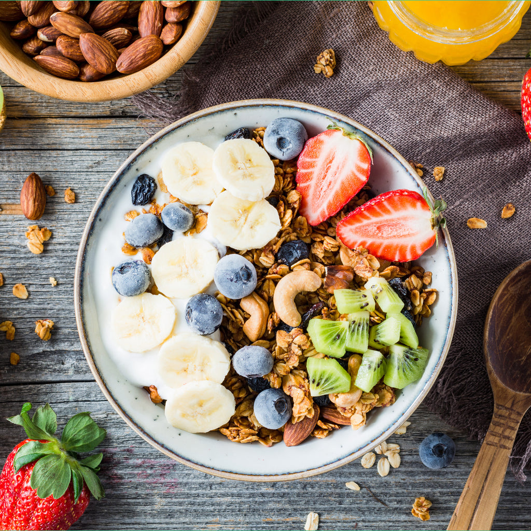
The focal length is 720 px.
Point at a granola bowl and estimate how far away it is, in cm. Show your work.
Pixel: (239, 431)
Edges: (173, 126), (311, 473)
Span in pixels = √((311 − 173)² + (473 − 126)²) = 373 px
True span ≈ 16.6 cm
Depth = focal length × true span / span in pixels = 720 × 16.6 / 373 = 32.0 cm
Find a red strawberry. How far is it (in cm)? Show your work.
Pixel: (393, 225)
Edges: (336, 233), (444, 218)
Span in pixels = √((444 − 336)² + (233 − 218)²) = 109 px
True span ≈ 4.7 cm
Depth = focal length × true span / span in pixels = 720 × 4.7 / 109 = 31.0 cm
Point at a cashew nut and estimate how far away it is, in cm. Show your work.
Pixel: (290, 293)
Edges: (280, 318), (307, 269)
Span in pixels = √((307 − 280)² + (318 − 269)²) = 56 px
True span ≈ 2.4 cm
Depth = focal length × true span / span in pixels = 720 × 2.4 / 56 = 30.9 cm
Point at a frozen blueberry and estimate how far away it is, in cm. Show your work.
Pixel: (284, 138)
Edges: (267, 151), (303, 125)
Span in pixels = √((303 − 267)² + (151 − 125)²) = 44 px
True span ≈ 2.0 cm
Depth = focal length × true span / span in pixels = 720 × 2.0 / 44 = 32.7 cm
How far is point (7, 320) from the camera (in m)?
0.370
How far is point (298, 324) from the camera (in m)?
0.311
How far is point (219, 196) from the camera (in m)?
0.318
